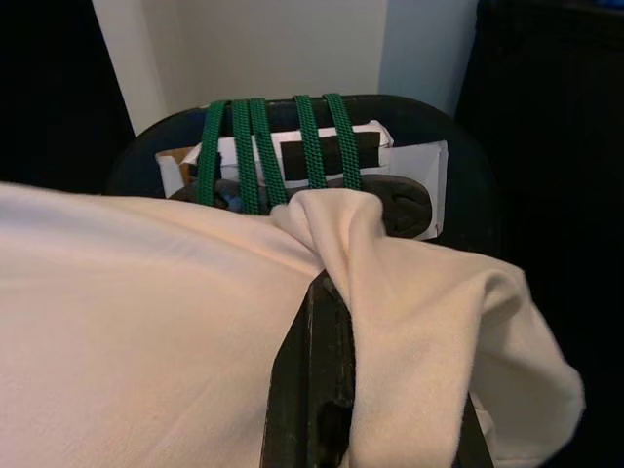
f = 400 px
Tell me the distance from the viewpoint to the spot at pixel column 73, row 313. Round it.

About 10 centimeters from the camera.

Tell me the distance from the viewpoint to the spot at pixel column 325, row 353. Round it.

About 7 centimeters from the camera.

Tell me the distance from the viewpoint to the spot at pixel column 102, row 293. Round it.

About 11 centimeters from the camera.

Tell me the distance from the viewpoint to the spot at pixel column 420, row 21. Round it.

About 41 centimeters from the camera.

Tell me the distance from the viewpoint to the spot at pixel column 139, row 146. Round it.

About 34 centimeters from the camera.

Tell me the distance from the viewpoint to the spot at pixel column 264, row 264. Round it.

About 12 centimeters from the camera.

